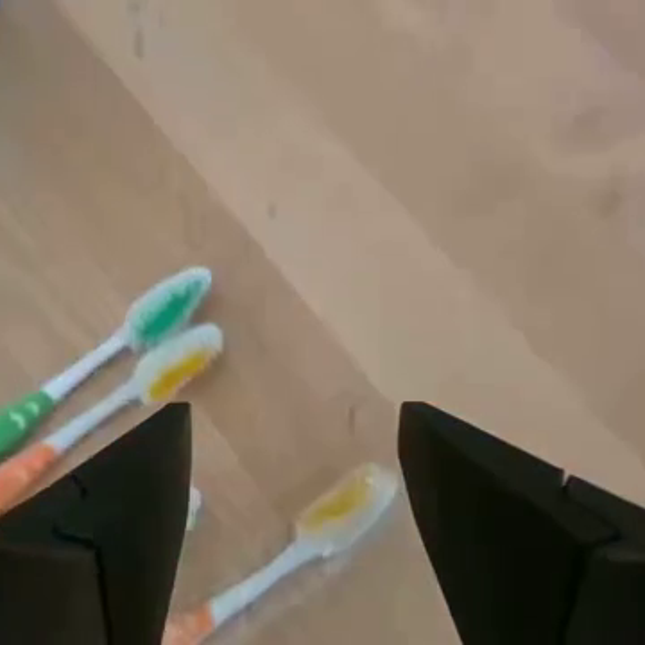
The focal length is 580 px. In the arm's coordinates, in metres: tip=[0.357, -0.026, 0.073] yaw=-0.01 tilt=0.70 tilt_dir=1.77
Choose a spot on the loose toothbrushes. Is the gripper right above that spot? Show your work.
Loose toothbrushes: at (90, 366)
Where the gripper would land: (313, 460)
Error right in the image ~ -0.070 m
Error up in the image ~ 0.030 m
Image right, in the arm's axes = (cos(yaw), sin(yaw)) = (cos(-0.01), sin(-0.01)) = (1.000, -0.010)
Image up, in the arm's axes = (-sin(yaw), cos(yaw)) = (0.010, 1.000)
Move = error right * image right + error up * image up = -0.070 * (1.000, -0.010) + 0.030 * (0.010, 1.000) = (-0.070, 0.031) m
New position = tip + move = (0.357, -0.026) + (-0.070, 0.031) = (0.287, 0.005) m
Distance to move = sqrt((-0.070)**2 + 0.031**2) = 0.077 m
Lined up (within 0.02 m)? 0.077 >= 0.02, so no
